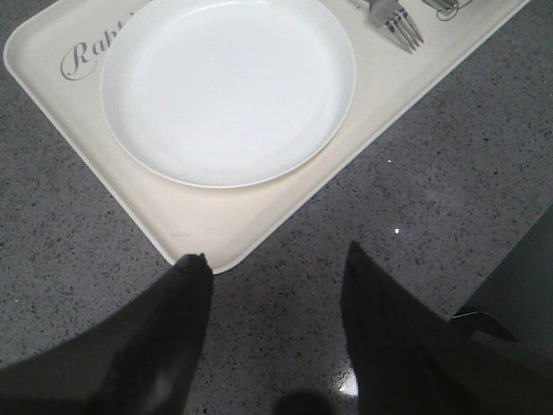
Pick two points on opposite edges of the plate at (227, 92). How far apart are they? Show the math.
Physical span ≈ 18.0 cm
Edge pixels: (101, 93), (352, 93)
Span in pixels = 352 - 101 = 251 px
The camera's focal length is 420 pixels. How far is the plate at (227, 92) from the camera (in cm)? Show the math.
Depth = focal length × physical span / span in pixels = 420 × 18.0 / 251 = 30.1 cm
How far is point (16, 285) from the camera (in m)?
0.276
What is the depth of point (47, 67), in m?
0.341
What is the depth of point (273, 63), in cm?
33.0
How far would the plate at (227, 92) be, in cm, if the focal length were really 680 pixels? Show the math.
Depth = focal length × physical span / span in pixels = 680 × 18.0 / 251 = 48.8 cm
